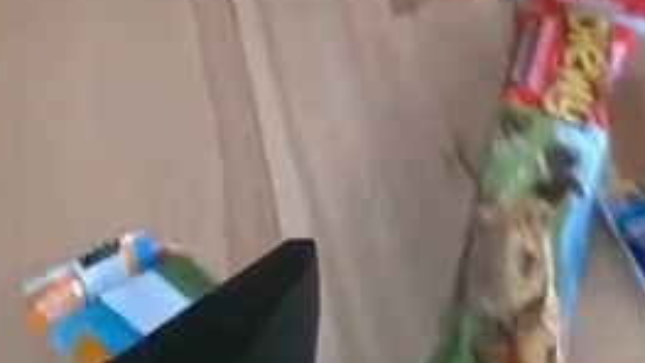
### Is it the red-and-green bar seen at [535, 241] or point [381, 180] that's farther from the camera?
point [381, 180]

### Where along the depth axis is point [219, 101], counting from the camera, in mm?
230mm

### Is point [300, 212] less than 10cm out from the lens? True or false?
false

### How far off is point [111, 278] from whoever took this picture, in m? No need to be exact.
0.19m

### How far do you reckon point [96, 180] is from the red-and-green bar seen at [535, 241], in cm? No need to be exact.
12cm

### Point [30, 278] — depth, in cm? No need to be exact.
22cm

